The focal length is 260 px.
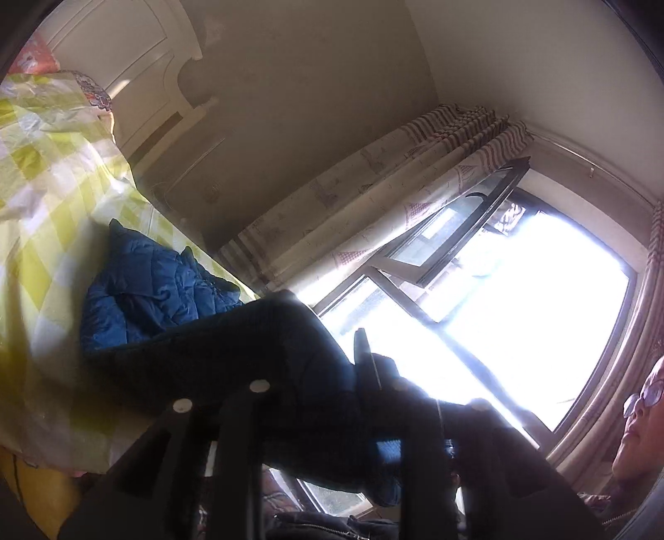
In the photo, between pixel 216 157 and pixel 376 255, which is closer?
pixel 216 157

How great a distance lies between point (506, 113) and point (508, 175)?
0.675 meters

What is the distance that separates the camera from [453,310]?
1207 millimetres

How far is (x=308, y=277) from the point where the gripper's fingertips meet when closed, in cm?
92.2

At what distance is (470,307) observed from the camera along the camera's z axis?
1.169m

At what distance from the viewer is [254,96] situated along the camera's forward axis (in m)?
1.094

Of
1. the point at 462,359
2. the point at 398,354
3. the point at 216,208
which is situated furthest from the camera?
the point at 216,208

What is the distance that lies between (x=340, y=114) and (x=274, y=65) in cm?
53.8

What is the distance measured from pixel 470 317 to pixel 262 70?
5.553 ft

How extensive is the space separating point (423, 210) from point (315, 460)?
3.862 feet

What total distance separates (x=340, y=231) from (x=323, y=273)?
0.657 ft

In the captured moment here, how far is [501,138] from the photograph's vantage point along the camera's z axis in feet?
3.630

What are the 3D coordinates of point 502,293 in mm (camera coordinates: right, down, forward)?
(885, 104, 1105)

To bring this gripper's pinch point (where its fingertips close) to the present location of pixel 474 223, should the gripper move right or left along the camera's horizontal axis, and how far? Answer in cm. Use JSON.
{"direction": "right", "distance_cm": 64.4}

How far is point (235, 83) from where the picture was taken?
993mm

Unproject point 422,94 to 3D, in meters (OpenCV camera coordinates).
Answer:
(0.715, -1.400, 1.557)

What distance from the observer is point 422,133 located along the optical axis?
146.8cm

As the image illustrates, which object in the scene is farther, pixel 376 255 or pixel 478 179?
pixel 376 255

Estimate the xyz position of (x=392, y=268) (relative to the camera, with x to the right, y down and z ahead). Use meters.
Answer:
(0.309, -0.026, 1.266)

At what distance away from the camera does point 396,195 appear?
113.4 centimetres

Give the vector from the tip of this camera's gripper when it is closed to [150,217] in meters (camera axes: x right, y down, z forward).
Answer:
(-0.457, -0.177, 0.393)

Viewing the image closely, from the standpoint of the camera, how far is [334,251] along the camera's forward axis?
1.061 meters

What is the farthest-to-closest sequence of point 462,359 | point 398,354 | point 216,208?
point 216,208, point 398,354, point 462,359

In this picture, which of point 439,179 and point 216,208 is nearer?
point 439,179

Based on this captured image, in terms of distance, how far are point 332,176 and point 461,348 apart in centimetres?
114.0

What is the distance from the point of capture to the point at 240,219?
1.499 metres

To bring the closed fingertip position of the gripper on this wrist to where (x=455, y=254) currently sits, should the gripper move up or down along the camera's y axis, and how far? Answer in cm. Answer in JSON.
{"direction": "up", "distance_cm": 11.8}
